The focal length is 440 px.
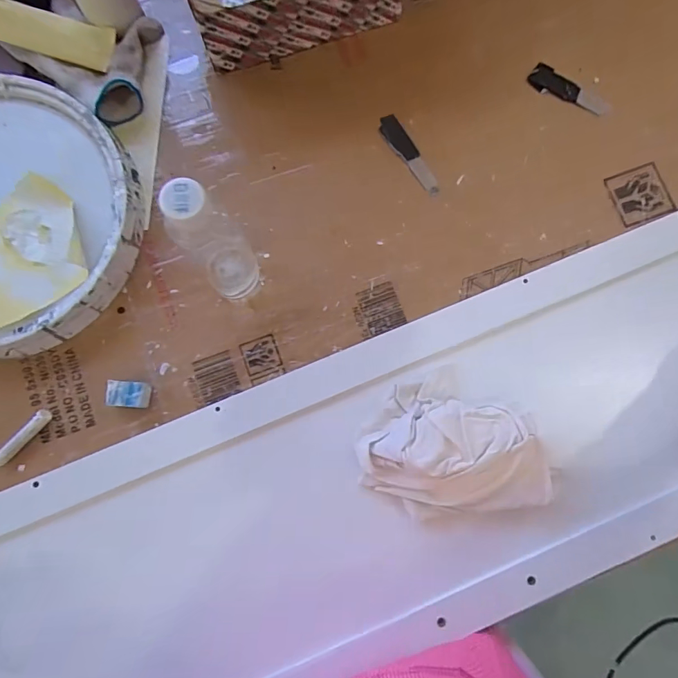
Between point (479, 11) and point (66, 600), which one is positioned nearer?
point (66, 600)

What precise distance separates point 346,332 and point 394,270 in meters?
0.086

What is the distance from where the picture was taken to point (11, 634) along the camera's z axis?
0.408 m

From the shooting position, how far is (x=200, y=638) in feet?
1.554

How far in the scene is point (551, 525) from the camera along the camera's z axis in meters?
0.456

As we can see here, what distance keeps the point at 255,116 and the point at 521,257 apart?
33.6 cm

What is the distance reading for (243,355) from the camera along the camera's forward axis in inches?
18.24

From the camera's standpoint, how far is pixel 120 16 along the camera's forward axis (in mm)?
482

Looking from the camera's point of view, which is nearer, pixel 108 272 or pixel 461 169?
pixel 108 272

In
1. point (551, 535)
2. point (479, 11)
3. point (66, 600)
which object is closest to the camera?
point (66, 600)

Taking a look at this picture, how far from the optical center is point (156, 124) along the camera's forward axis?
1.595 feet

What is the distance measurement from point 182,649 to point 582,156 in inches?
27.34

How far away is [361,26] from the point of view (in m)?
0.496

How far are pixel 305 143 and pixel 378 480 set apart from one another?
14.58 inches

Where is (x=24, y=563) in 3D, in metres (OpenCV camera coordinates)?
(-0.292, 0.208, 0.406)

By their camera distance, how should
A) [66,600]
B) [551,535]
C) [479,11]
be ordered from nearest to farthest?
[66,600]
[551,535]
[479,11]

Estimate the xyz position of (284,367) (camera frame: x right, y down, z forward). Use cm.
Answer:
(-5.8, 3.0, 46.4)

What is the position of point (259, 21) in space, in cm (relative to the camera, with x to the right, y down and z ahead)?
(-8.0, -32.0, 44.0)

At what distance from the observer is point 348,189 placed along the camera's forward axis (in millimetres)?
489

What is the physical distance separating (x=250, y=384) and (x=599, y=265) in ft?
1.296

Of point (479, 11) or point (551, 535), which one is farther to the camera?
point (479, 11)

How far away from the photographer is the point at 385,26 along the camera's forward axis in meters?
0.504

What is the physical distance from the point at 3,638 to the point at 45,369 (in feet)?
0.823
